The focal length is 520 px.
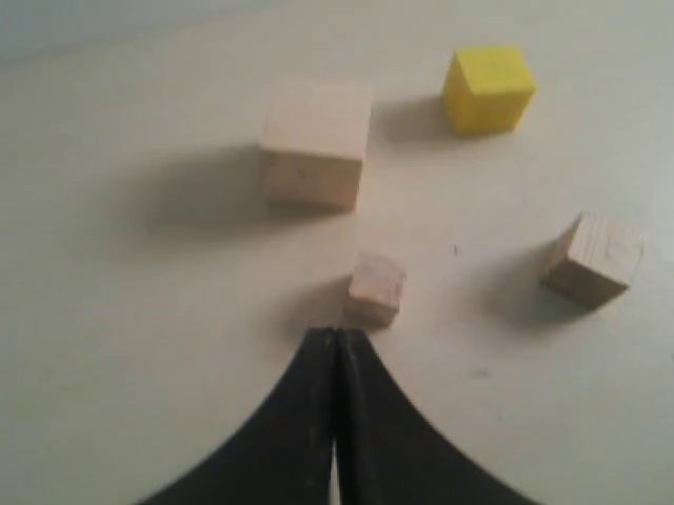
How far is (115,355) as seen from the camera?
379 millimetres

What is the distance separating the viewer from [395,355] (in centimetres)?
38.7

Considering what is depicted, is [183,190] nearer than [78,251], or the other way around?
[78,251]

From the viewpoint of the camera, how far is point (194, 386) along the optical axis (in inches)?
14.53

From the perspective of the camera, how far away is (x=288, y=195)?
1.455 ft

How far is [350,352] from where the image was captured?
4.01 inches

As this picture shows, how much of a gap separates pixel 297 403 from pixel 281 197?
1.217ft

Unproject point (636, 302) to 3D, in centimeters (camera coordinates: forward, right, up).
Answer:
(41.6, 24.0, -5.9)

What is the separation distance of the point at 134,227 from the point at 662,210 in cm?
46.0

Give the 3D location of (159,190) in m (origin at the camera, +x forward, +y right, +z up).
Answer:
(0.459, -0.155, 0.033)

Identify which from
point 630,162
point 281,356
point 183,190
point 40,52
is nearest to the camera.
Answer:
point 281,356

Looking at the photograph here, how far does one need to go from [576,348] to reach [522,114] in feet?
0.719

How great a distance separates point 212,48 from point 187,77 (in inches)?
1.92

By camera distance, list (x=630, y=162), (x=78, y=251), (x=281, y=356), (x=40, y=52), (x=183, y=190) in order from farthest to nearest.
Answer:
(x=40, y=52)
(x=630, y=162)
(x=183, y=190)
(x=78, y=251)
(x=281, y=356)

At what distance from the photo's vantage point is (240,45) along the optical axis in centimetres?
56.7

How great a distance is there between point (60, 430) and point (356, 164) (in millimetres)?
276

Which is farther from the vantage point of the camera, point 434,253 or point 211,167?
point 211,167

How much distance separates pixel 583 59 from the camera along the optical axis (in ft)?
1.864

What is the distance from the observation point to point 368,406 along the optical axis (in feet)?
0.272

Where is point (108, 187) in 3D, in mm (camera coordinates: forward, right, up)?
(459, -199, 36)

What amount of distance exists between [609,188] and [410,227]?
19.0cm

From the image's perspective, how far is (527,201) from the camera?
1.525 feet
